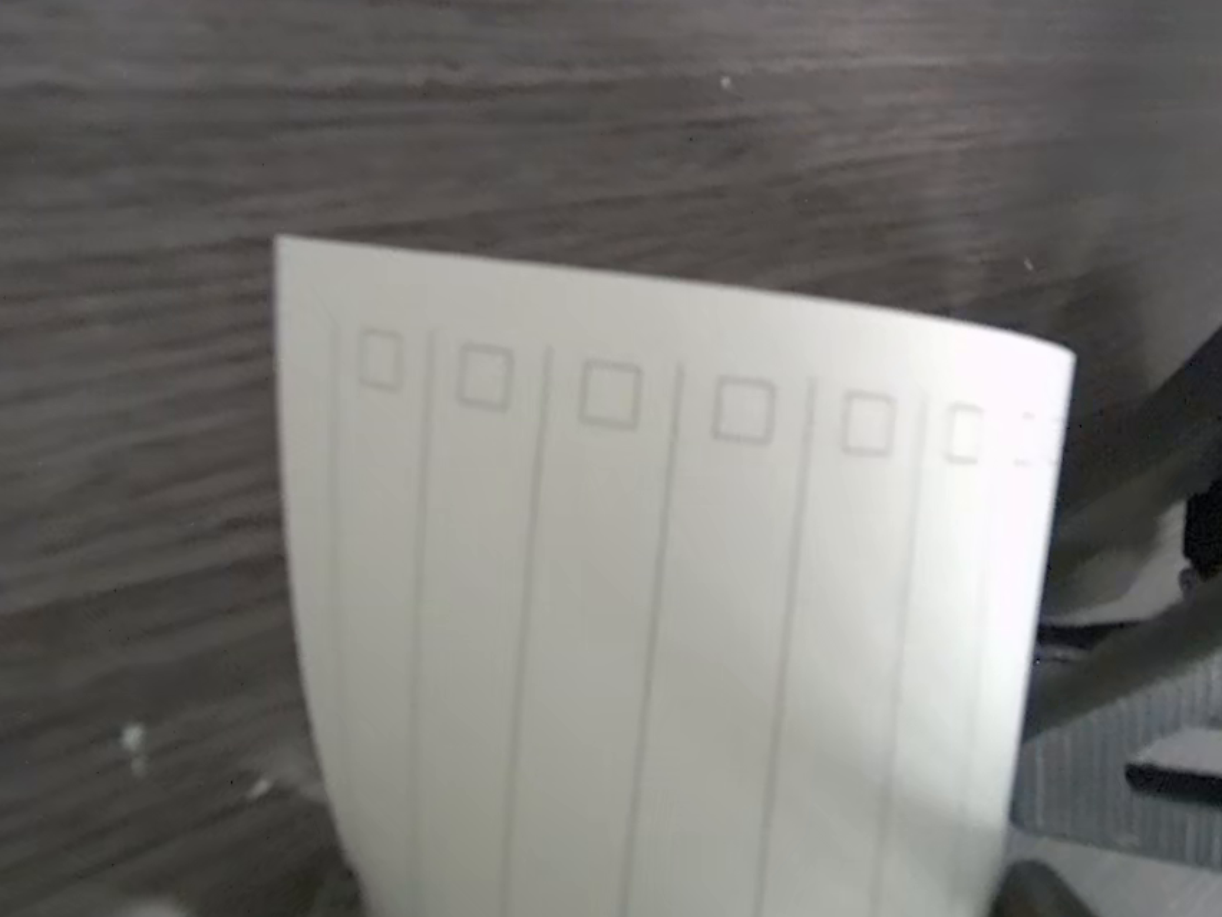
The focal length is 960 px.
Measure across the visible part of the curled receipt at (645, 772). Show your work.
Real size ~ 6.6 cm
Endpoints: (314, 732), (1003, 817)
Apparent size = sqrt((1003 - 314)**2 + (817 - 732)**2) = 694 px
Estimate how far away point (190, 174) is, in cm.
8.0
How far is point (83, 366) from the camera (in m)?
0.077
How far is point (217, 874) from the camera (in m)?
0.089
